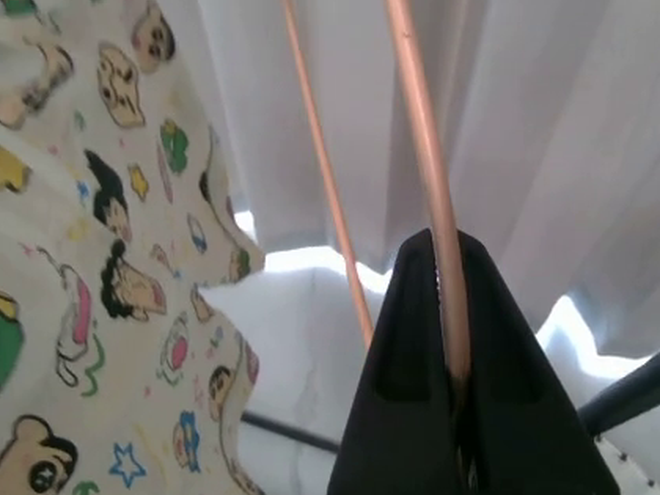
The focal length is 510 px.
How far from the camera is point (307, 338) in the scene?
117.2 centimetres

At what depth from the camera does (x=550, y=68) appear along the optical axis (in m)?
0.60

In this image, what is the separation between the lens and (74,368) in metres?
0.22

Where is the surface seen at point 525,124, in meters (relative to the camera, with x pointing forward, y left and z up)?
(0.691, -0.274, 0.172)

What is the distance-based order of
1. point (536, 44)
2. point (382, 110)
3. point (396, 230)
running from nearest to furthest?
1. point (536, 44)
2. point (382, 110)
3. point (396, 230)

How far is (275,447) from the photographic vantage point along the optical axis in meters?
1.06

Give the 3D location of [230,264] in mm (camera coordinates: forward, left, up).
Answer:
(518, 96, -17)

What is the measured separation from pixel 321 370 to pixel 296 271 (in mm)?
248

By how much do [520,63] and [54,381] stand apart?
1.969 feet

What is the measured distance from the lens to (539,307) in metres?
1.06

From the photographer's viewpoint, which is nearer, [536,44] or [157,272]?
[157,272]

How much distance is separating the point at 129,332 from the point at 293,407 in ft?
2.87

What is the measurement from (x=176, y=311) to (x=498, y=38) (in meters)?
0.49

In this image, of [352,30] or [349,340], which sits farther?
[349,340]

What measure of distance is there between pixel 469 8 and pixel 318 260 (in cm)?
75.5

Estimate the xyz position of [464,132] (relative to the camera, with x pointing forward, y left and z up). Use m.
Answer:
(0.752, -0.202, 0.172)

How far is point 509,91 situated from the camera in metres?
0.66

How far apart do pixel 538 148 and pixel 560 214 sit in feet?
0.49

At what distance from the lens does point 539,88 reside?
24.85 inches

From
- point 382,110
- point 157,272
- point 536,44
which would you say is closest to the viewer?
point 157,272

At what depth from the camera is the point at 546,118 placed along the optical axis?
0.67 metres

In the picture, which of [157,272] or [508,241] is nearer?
[157,272]

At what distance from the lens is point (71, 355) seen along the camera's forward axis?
22.2cm
